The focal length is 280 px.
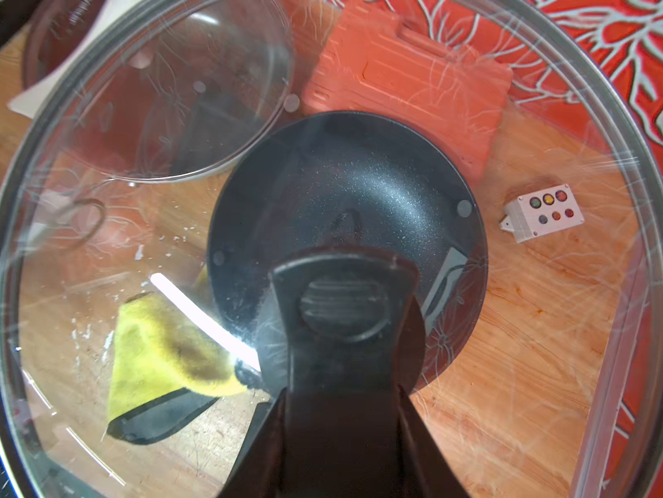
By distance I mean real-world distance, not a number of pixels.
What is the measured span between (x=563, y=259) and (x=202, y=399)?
1.707 feet

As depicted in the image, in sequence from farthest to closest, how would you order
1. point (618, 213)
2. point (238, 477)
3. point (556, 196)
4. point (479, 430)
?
point (618, 213), point (556, 196), point (479, 430), point (238, 477)

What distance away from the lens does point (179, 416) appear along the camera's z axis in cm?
33.8

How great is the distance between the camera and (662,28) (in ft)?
1.035

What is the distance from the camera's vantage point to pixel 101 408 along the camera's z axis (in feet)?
1.147

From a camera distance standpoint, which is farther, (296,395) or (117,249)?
(117,249)

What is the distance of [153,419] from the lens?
32.7cm

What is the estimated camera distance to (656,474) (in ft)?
0.350

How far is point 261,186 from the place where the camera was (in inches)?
12.96

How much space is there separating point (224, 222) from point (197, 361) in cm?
13.6

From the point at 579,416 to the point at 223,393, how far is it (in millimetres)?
446

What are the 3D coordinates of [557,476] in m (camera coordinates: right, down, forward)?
(0.286, 0.267, 0.344)

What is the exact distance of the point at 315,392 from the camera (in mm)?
74

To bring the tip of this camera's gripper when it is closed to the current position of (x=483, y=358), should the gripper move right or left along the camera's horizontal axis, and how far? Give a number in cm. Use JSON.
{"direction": "right", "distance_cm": 20.1}

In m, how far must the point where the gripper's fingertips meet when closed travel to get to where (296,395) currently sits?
0.029

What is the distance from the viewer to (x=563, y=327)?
0.380 m

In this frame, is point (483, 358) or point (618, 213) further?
point (618, 213)

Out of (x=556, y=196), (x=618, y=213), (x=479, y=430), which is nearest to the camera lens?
(x=479, y=430)

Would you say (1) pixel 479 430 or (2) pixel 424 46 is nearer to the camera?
(1) pixel 479 430

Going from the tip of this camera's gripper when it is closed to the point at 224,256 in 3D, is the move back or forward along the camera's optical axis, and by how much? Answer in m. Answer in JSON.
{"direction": "forward", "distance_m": 0.208}

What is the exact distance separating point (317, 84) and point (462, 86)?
0.207m

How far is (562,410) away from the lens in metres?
0.359

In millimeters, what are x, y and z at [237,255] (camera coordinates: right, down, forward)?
(-102, 7, 310)

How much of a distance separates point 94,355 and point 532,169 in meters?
0.662

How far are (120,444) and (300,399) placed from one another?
0.402 m

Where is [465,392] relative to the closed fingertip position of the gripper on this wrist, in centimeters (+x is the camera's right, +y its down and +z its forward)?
(17.1, 12.6, 26.5)

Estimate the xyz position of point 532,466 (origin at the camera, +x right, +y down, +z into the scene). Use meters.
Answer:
(0.254, 0.255, 0.346)
